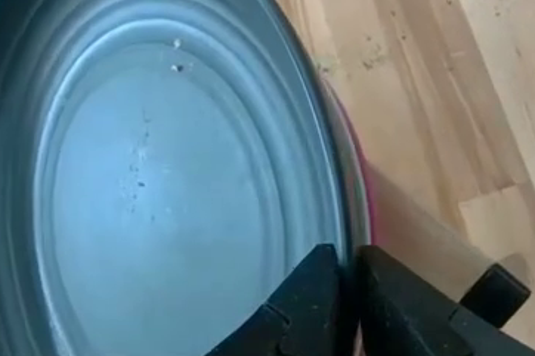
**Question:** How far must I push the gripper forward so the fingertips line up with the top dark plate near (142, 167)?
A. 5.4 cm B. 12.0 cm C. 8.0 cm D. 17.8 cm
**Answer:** A. 5.4 cm

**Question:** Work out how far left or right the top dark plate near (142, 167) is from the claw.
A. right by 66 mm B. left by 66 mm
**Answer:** B. left by 66 mm

